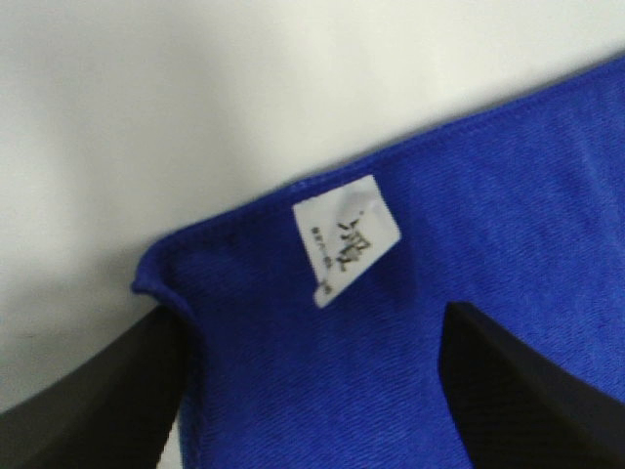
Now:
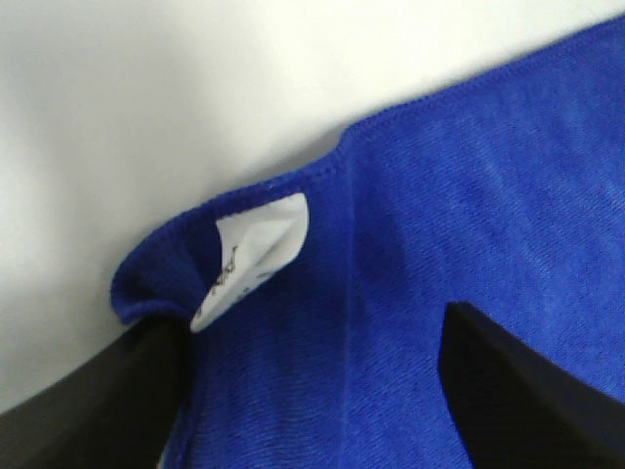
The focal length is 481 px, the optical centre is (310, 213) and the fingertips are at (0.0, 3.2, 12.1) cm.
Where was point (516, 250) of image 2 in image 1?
[606, 240]
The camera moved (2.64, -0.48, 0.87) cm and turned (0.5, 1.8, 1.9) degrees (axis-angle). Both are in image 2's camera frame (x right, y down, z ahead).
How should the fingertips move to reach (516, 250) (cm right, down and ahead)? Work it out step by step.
Match in image 1: (606, 240)
Lens distortion: small
Corrected for the turn = (606, 240) rotated by (-0.5, -1.8, -1.9) degrees = (586, 234)
Disparity in x = 586 - 516 = 70 px
Pixels from centre = 586 - 310 = 276 px
Depth = (focal length * move right - pixels from centre * move ahead) / disparity = (481 * 2.64 - 276 * 0.87) / 70 = (1269.84 - 240.12) / 70 = 1029.72 / 70 = 14.7 cm
Right of the camera = (x - centre x) * depth / focal length = (516 - 310) * 14.7 / 481 = 6.3 cm
Down from the camera = (y - centre y) * depth / focal length = (250 - 213) * 14.7 / 481 = 1.1 cm
From the fingertips = (right, down, depth) - fingertips = (6.3, 1.1, 14.7) - (0.0, 3.2, 12.1) = (6.3, -2.1, 2.6) cm
Between the fingers? no
